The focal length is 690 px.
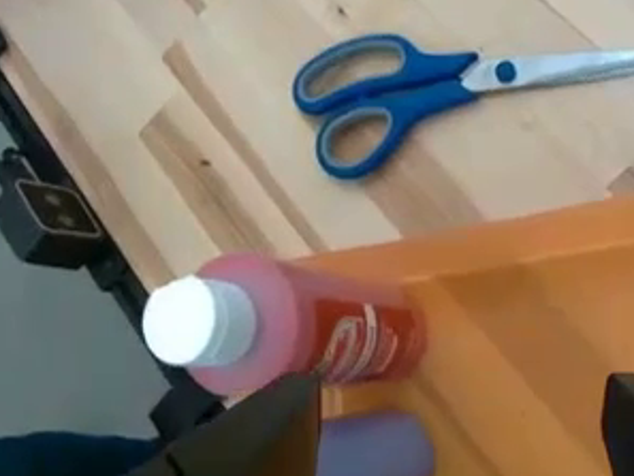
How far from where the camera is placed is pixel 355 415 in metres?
0.32

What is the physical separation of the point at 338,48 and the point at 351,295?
0.17 meters

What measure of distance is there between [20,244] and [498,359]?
0.28 m

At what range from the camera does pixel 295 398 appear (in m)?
0.09

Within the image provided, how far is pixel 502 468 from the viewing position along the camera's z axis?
1.056ft

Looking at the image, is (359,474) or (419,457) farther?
(419,457)

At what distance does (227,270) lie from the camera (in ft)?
0.79

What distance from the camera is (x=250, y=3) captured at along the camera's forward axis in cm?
43.5

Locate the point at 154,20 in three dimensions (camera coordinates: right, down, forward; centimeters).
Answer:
(-10.2, -13.8, 46.9)

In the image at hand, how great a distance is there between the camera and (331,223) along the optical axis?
38.6 centimetres

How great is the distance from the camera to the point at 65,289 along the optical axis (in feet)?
5.50

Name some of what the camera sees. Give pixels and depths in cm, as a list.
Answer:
- red paint bottle [289,338]: 23.1 cm

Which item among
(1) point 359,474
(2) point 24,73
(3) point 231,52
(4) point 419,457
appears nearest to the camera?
(1) point 359,474

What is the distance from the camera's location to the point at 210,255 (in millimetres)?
421

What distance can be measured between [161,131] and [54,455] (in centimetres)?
70.3

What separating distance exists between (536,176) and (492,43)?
75mm

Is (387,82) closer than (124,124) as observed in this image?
Yes

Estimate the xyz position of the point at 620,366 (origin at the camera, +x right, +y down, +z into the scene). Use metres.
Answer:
(0.140, 0.059, 0.304)
